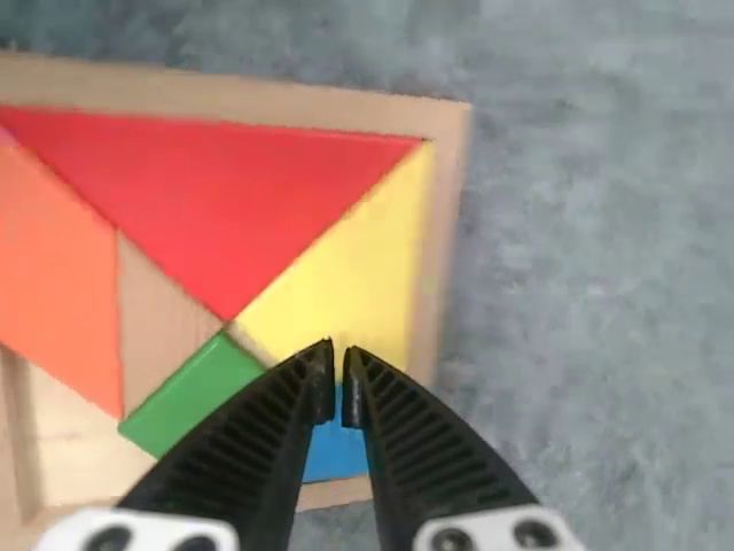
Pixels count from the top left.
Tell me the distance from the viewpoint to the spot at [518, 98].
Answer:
About 0.158 m.
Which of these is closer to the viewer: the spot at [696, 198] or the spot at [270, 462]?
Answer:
The spot at [270, 462].
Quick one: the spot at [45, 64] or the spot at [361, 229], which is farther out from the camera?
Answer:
The spot at [361, 229].
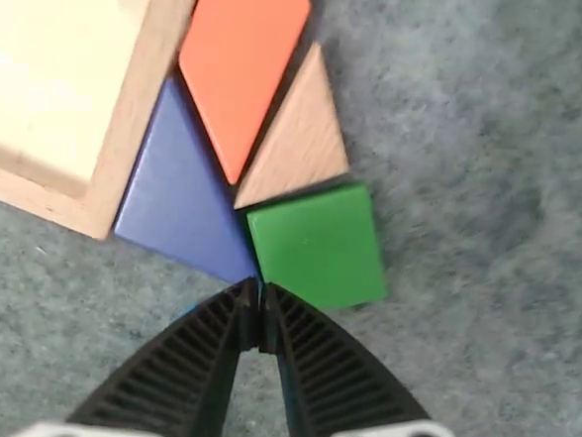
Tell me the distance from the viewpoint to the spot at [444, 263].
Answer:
About 0.142 m.
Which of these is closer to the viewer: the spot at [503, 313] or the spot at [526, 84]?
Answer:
The spot at [526, 84].
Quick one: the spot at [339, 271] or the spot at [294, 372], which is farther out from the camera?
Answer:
The spot at [339, 271].
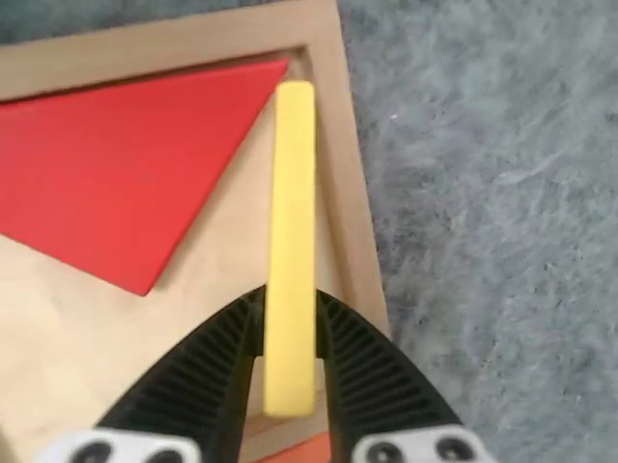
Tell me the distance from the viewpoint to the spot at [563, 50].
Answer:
About 0.150 m.
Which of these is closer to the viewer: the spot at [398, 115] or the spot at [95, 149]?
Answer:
The spot at [95, 149].
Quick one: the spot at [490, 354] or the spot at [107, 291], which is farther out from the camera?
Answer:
The spot at [490, 354].
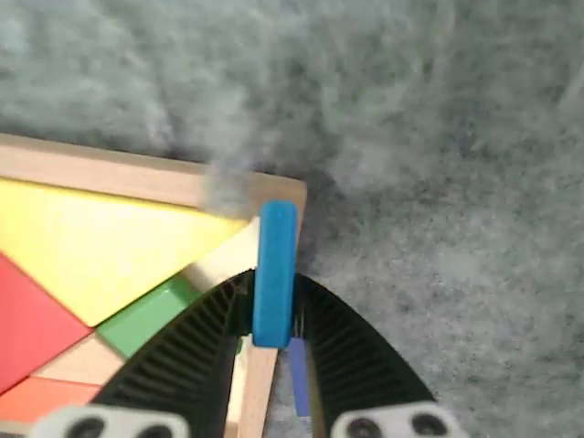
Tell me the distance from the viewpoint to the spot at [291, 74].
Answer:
About 0.111 m.
